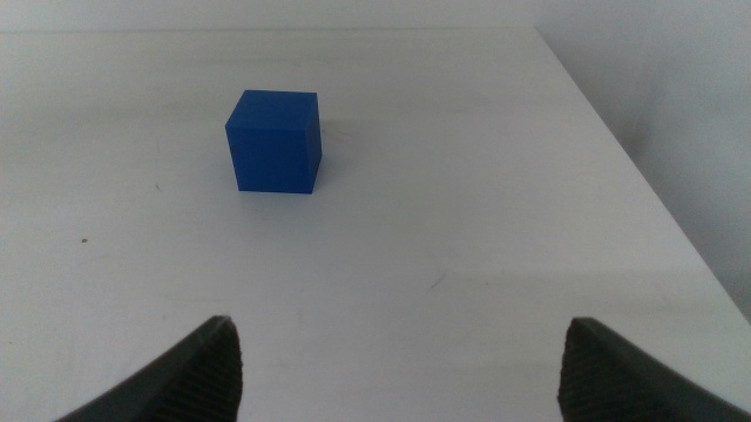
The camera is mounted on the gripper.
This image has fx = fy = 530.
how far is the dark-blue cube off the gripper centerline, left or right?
left: 3 inches
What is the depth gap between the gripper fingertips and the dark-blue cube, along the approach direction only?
9 inches
